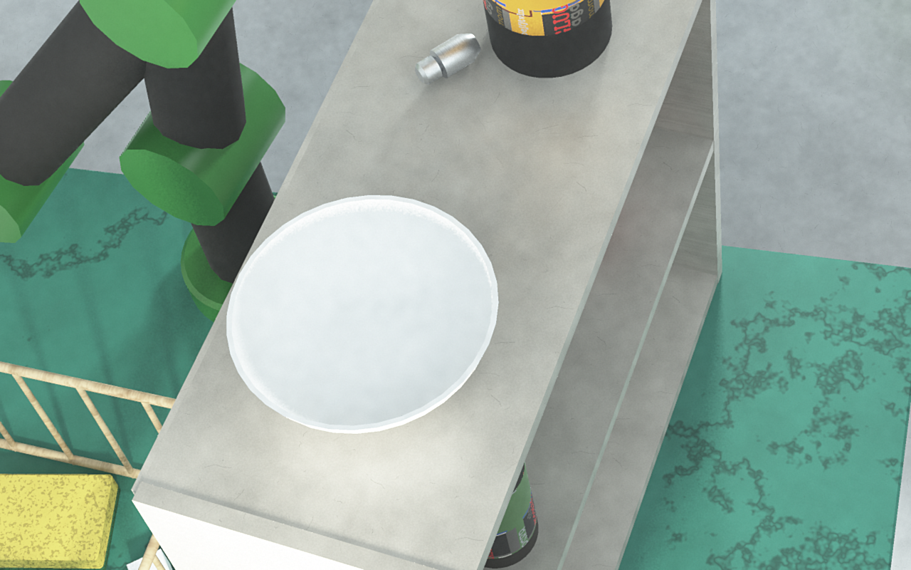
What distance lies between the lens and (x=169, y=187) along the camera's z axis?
1.356 m

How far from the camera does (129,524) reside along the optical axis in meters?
1.422

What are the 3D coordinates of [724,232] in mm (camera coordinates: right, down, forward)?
(348, -68, 2416)

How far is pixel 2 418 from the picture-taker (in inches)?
58.58

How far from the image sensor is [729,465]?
138.1 cm

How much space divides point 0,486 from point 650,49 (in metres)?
0.625

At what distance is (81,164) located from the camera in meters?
2.618

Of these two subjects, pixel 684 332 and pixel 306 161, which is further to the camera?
pixel 684 332

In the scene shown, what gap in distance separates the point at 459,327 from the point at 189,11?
0.919 feet

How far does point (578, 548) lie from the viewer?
1.349 metres

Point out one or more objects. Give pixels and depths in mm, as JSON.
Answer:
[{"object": "plug", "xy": [448, 58], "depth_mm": 1129}]

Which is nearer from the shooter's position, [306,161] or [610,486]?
[306,161]

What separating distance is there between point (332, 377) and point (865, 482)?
1.637 feet

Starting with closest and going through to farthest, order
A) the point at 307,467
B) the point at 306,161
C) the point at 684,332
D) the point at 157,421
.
1. the point at 307,467
2. the point at 306,161
3. the point at 157,421
4. the point at 684,332

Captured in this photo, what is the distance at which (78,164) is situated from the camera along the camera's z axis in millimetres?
2619

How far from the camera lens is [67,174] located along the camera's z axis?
5.291ft

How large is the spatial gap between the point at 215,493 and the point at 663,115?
0.466 meters

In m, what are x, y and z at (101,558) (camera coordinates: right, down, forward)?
(-0.264, 0.204, 1.392)
